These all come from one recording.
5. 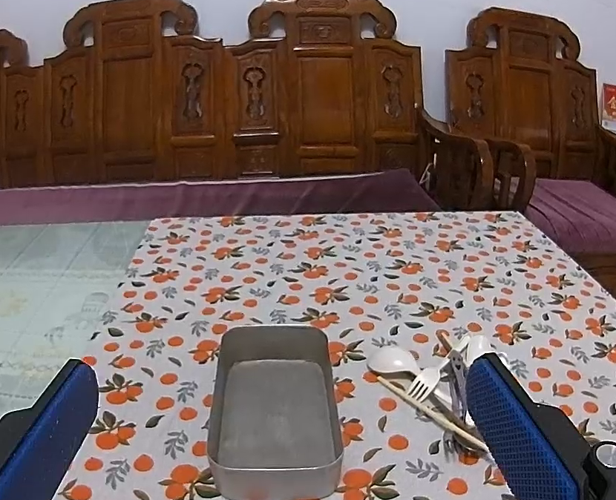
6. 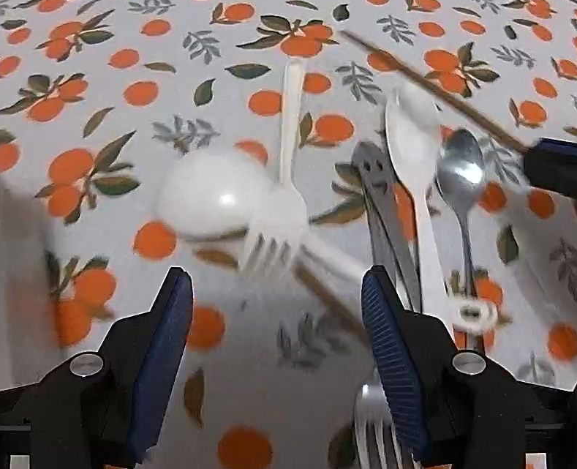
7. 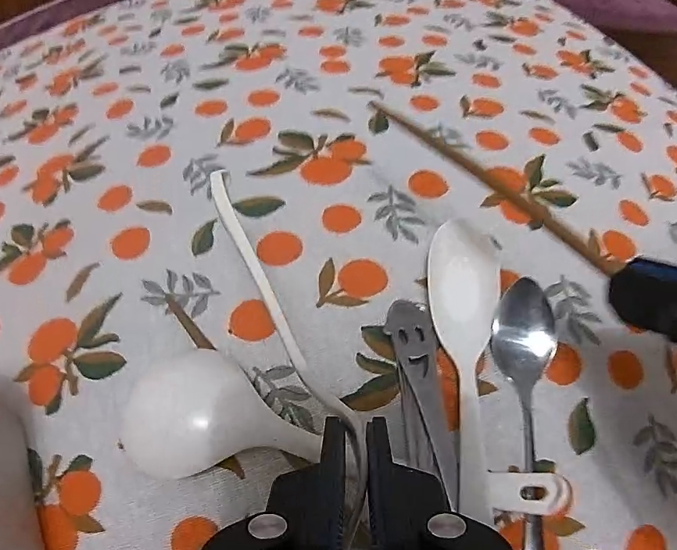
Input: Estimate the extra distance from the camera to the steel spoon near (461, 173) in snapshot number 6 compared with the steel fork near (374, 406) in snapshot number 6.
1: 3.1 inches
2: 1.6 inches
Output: 2
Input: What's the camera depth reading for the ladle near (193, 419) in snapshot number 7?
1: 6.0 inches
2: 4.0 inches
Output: 1
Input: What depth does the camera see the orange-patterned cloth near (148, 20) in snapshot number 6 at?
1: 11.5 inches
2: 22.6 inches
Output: 1
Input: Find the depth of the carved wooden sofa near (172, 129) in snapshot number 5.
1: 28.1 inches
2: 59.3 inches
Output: 2
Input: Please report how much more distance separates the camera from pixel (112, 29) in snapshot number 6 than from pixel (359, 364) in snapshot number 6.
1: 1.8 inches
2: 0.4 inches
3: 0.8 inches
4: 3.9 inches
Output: 4
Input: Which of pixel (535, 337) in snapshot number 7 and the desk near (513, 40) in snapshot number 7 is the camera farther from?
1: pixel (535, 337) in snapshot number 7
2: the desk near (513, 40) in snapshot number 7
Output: 2
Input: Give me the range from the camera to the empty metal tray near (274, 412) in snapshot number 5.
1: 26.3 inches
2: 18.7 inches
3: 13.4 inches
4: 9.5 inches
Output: 2
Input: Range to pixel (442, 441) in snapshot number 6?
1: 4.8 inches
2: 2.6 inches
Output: 2
